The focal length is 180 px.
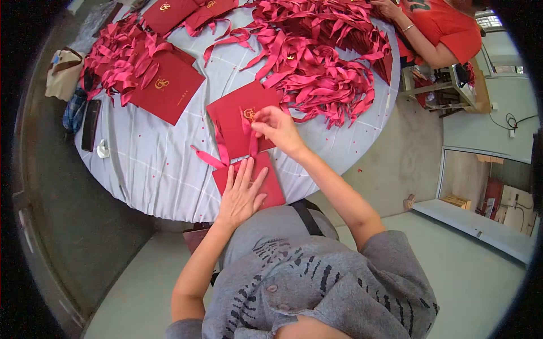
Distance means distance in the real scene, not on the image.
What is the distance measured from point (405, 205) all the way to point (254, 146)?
205.6 cm

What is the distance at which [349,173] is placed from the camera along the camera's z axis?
137.4cm

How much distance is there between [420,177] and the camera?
1.56m

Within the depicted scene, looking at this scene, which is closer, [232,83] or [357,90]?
[232,83]

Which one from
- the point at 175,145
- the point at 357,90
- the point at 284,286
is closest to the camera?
the point at 284,286

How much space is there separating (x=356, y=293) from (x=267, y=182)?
31.8cm

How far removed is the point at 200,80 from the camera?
35.3cm

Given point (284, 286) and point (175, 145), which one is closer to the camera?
point (284, 286)

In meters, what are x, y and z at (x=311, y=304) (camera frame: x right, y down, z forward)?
(0.036, 0.149, 0.152)

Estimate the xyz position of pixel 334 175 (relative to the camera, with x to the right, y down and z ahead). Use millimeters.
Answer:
(107, 7, 324)

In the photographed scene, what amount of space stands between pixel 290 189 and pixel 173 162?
303mm

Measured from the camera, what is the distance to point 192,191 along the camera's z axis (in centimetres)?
39.0

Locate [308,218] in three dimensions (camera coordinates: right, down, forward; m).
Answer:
(0.064, 0.103, 0.369)

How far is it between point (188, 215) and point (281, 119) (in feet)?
1.06

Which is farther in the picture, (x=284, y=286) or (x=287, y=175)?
(x=287, y=175)

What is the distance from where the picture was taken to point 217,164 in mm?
392

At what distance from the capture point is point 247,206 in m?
0.39

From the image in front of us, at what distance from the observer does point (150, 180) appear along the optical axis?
360mm

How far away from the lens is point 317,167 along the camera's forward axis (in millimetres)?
317

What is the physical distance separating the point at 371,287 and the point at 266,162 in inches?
13.03

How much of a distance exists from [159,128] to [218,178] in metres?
0.20

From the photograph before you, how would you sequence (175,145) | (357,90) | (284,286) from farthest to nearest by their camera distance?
(357,90)
(175,145)
(284,286)

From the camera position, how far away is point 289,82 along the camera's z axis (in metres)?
0.37
